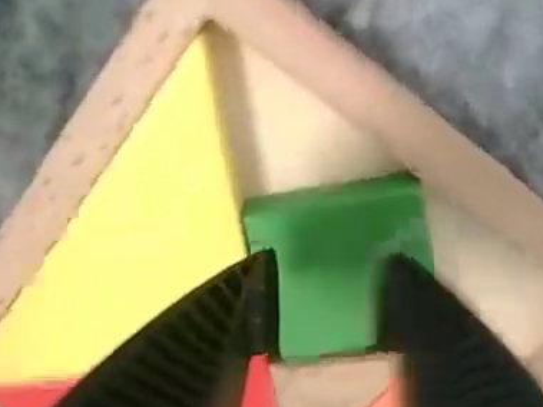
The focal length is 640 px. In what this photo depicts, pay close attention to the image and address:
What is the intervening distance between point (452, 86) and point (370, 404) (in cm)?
7.3

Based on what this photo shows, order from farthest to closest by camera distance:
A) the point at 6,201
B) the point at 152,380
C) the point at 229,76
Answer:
the point at 6,201, the point at 229,76, the point at 152,380

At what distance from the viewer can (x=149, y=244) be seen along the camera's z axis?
13.1 centimetres

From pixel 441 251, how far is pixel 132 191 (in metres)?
0.064

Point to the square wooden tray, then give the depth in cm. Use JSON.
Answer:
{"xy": [492, 188], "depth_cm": 12.1}

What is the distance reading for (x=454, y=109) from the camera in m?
0.122

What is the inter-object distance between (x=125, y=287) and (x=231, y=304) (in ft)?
0.110

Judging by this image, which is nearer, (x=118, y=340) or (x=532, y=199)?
(x=532, y=199)

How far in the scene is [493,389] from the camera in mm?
91

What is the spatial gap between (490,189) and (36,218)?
0.289ft

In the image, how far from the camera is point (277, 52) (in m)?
0.112

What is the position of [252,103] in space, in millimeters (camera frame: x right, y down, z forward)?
(-3, -19, 121)

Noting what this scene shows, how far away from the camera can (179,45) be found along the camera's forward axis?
113 millimetres

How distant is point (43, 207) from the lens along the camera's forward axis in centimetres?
13.0

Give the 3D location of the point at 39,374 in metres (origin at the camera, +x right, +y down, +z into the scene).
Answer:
(-0.050, 0.037, 0.148)

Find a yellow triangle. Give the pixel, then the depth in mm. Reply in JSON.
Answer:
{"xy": [135, 260], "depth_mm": 133}

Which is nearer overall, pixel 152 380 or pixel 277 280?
pixel 152 380

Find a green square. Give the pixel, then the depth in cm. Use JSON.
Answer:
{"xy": [341, 250], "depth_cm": 12.8}

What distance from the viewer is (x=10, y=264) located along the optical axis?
0.447 feet

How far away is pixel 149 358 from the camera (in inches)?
3.90
